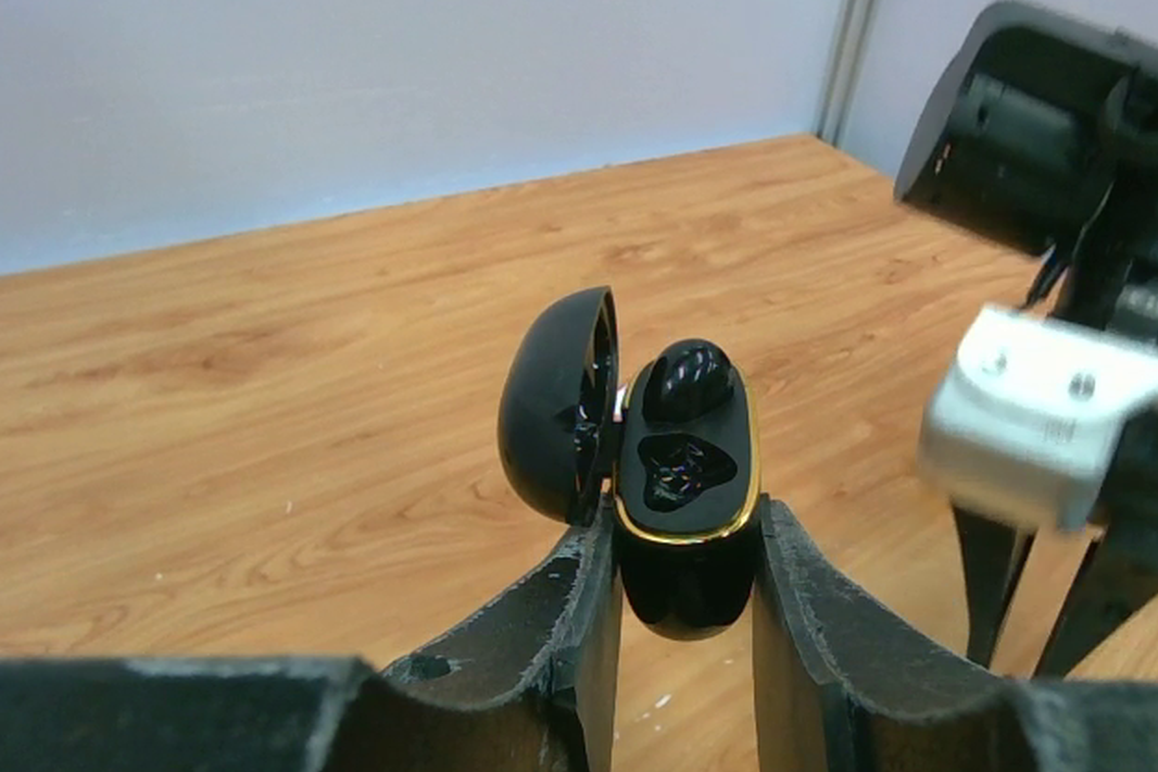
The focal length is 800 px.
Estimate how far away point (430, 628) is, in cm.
8.6
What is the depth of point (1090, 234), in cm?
25.6
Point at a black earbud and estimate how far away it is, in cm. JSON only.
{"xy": [693, 371], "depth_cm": 13.6}
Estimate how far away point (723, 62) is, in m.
0.822
